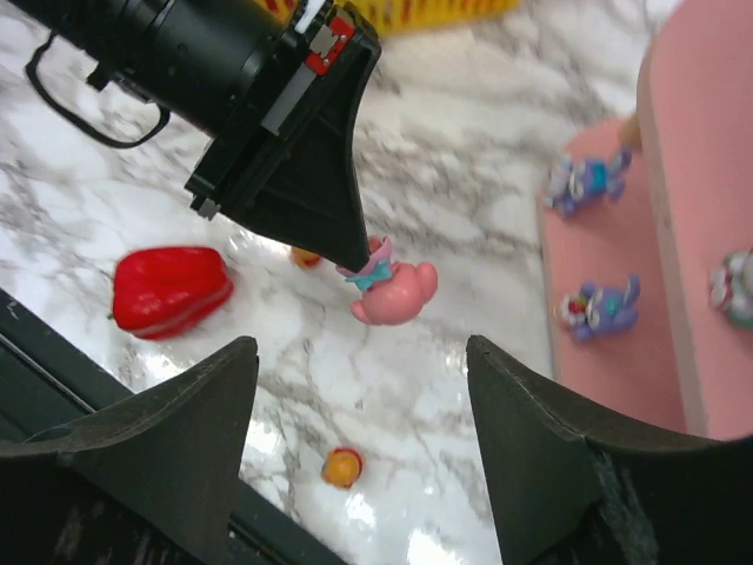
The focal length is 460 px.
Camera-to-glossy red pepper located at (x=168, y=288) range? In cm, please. 36.3 cm
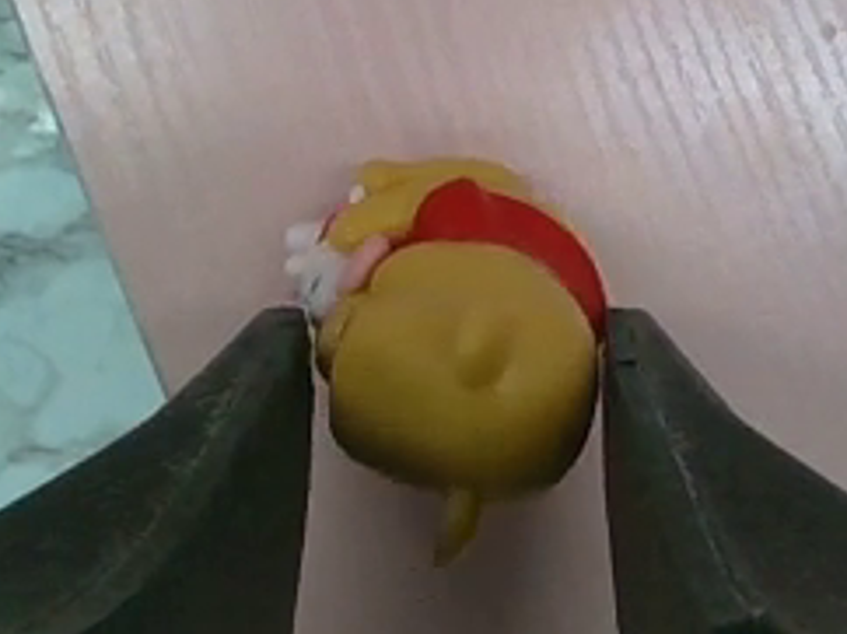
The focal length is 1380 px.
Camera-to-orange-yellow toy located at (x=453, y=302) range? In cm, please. 13.2 cm
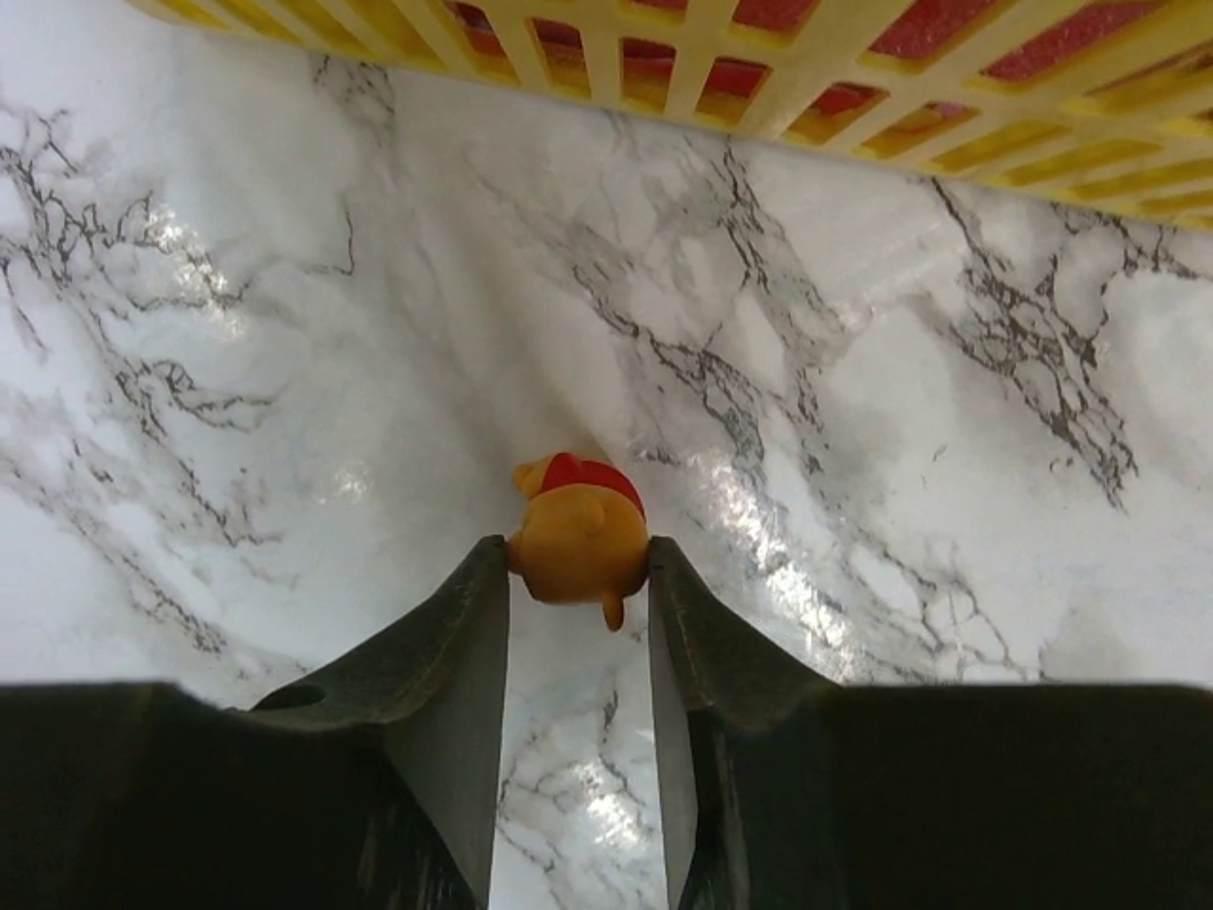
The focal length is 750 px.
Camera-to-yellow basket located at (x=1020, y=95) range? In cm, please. 10.4 cm
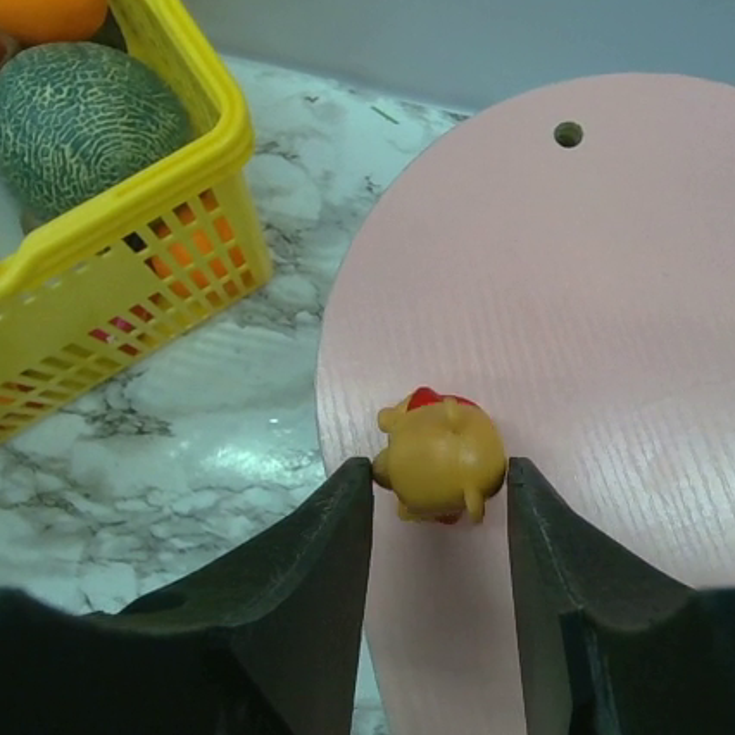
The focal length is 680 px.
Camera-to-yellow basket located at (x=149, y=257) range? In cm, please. 40.3 cm
